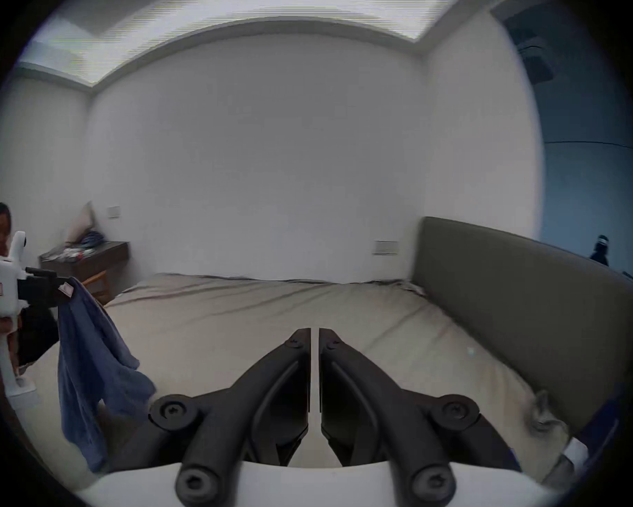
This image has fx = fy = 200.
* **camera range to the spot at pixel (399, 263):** 1357 millimetres
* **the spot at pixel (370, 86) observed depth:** 986 millimetres
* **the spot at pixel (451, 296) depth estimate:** 904 millimetres
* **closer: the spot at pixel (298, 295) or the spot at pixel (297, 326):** the spot at pixel (297, 326)
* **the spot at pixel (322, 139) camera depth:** 1083 millimetres
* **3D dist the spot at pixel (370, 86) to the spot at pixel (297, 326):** 1520 millimetres
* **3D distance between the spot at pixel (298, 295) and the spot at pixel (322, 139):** 956 millimetres
